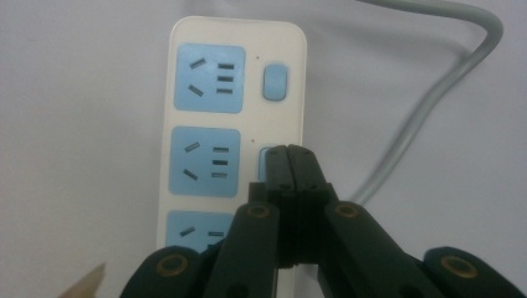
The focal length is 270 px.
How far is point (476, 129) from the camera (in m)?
0.170
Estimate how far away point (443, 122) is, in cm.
16.9
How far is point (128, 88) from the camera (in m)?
0.163
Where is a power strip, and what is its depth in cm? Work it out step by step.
Pixel: (236, 76)
Opposite edges: (163, 131), (299, 140)
Size in the image = √((299 − 163)² + (140 − 131)²) = 136 px
True size ≈ 6.9 cm
Distance from the camera = focal length × true size ÷ size in the image = 270 × 6.9 ÷ 136 = 13.7 cm
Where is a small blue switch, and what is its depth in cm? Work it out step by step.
Pixel: (275, 72)
Opposite edges: (275, 63), (275, 101)
Size in the image = 101 − 63 = 38 px
True size ≈ 1.9 cm
Distance from the camera = focal length × true size ÷ size in the image = 270 × 1.9 ÷ 38 = 13.5 cm
